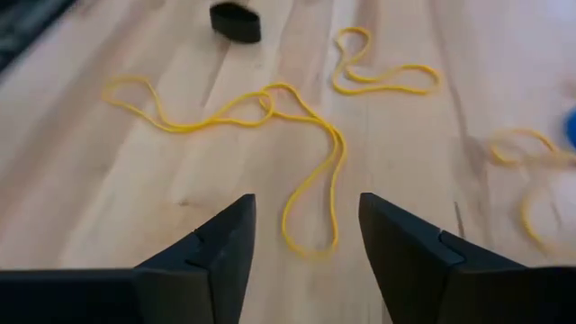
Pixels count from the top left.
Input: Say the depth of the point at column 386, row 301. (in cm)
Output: 8.8 centimeters from the camera.
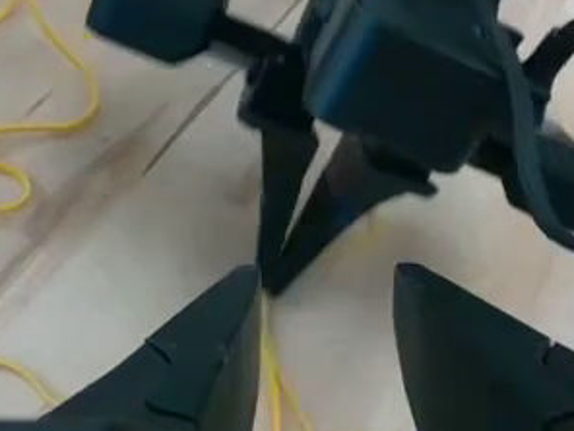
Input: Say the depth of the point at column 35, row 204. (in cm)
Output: 24.7 centimeters from the camera.
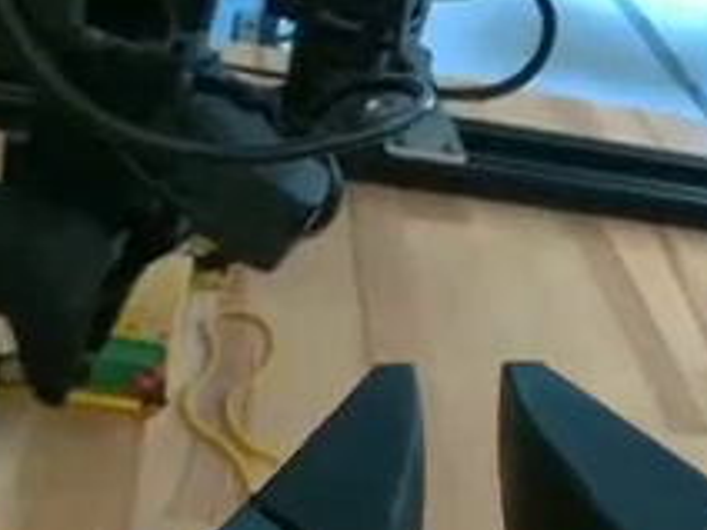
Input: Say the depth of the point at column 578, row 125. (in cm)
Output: 77.4 centimeters from the camera.
